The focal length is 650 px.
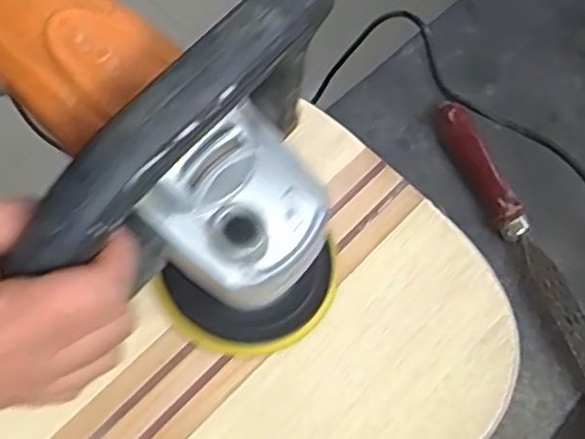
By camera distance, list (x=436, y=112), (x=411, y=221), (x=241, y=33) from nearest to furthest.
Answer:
1. (x=241, y=33)
2. (x=411, y=221)
3. (x=436, y=112)

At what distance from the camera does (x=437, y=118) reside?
1.734 ft

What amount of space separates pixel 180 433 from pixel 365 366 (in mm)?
121

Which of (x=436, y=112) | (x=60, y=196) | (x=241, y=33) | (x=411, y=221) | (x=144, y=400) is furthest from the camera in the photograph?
(x=436, y=112)

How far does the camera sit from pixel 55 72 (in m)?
0.329

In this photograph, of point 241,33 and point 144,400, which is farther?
point 144,400

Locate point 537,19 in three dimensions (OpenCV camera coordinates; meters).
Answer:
(0.223, -0.182, 0.595)

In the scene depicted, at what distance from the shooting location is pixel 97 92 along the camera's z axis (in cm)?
32.3

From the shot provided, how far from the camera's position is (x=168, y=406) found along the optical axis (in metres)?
0.392

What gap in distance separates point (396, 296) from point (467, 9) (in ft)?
1.003

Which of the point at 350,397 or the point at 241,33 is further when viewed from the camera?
the point at 350,397

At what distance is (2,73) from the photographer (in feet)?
1.113

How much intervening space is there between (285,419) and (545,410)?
0.194 m

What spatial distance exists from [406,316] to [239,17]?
23.7 centimetres

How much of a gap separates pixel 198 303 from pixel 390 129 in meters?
0.229

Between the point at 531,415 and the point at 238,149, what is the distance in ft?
0.945

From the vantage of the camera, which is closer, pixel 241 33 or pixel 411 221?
pixel 241 33

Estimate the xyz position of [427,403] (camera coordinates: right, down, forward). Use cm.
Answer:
(8.4, 11.5, 40.7)

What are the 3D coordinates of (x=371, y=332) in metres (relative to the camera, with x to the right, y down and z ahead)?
(0.051, 0.073, 0.423)

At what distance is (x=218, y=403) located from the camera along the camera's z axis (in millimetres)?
395

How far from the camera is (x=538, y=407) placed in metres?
0.461

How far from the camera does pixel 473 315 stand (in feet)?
1.420

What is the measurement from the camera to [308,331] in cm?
41.7
